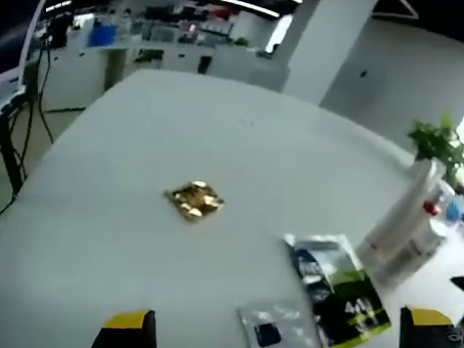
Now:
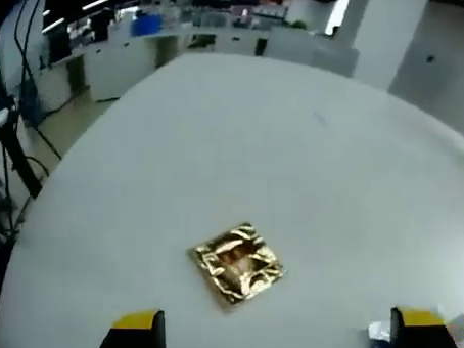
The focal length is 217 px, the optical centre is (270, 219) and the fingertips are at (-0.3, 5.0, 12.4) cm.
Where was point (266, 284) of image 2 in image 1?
[216, 209]
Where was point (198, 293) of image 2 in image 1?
[172, 214]
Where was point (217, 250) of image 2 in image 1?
[183, 192]
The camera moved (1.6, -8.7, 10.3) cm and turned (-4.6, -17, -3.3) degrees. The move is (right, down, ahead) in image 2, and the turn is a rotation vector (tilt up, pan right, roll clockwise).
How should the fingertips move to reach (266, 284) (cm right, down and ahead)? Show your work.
Match in image 1: (216, 209)
Lens distortion: small
Corrected for the turn = (216, 209) rotated by (4.6, 17, 3.3) degrees = (282, 191)
Disparity in y = 191 − 284 = -93 px
Pixels from centre = 191 − 219 = -28 px
Depth = (focal length × move down − pixels from centre × move ahead) / disparity = (217 × (-8.7) − (-28) × 10.3) / (-93) = (-1887.9 − (-288.4)) / (-93) = -1599.5 / (-93) = 17.2 cm
Right of the camera = (x − centre x) × depth / focal length = (266 − 270) × 17.2 / 217 = -0.3 cm
Down from the camera = (y − centre y) × depth / focal length = (284 − 219) × 17.2 / 217 = 5.2 cm
From the fingertips = (right, down, depth) − fingertips = (-0.3, 5.2, 17.2) − (-0.3, 5.0, 12.4) = (0.0, 0.2, 4.8) cm
Would the fingertips close on that exact spot? no
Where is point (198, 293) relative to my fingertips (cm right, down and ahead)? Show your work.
Match in image 1: (172, 214)
Lens distortion: small
Corrected for the turn = (172, 214) rotated by (4.6, 17, 3.3) degrees = (243, 194)
Disparity in y = 194 − 293 = -99 px
Pixels from centre = 194 − 219 = -25 px
Depth = (focal length × move down − pixels from centre × move ahead) / disparity = (217 × (-8.7) − (-25) × 10.3) / (-99) = (-1887.9 − (-257.5)) / (-99) = -1630.4 / (-99) = 16.5 cm
Right of the camera ≈ -5.9 cm
Down from the camera ≈ 6.1 cm
From the fingertips = (right, down, depth) − fingertips = (-5.9, 6.1, 16.5) − (-0.3, 5.0, 12.4) = (-5.6, 1.1, 4.1) cm
Would the fingertips close on that exact spot? no
